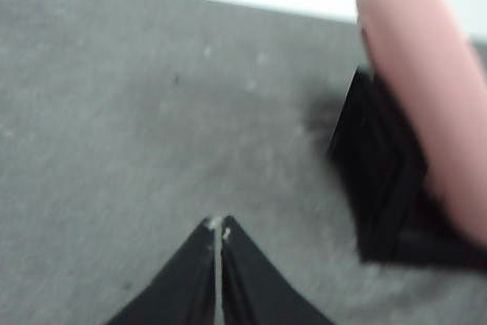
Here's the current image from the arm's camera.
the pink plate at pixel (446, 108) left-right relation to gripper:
Right
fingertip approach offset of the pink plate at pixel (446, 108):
10.4 cm
